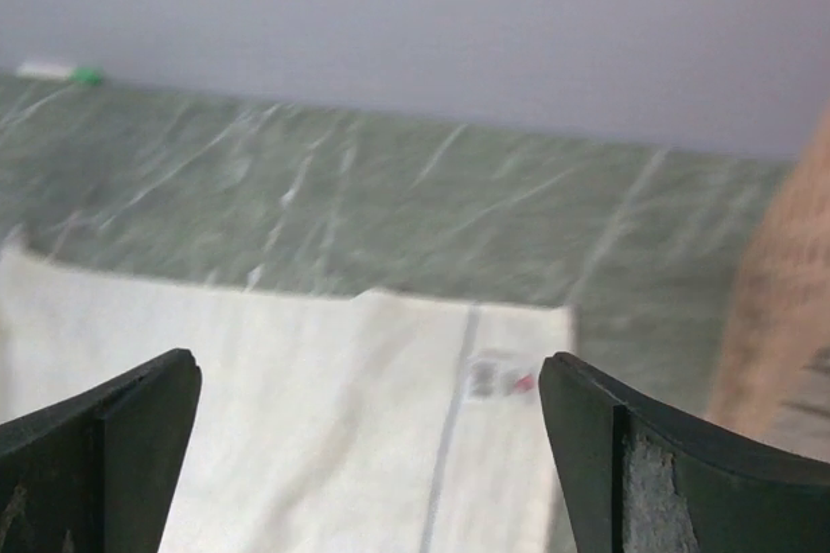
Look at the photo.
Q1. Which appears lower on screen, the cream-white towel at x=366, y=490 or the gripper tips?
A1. The cream-white towel at x=366, y=490.

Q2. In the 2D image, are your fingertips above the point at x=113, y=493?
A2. Yes.

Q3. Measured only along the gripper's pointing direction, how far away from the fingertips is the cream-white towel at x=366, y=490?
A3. 6.4 centimeters.

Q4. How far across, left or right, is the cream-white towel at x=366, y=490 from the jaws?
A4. Left by 1.1 centimeters.

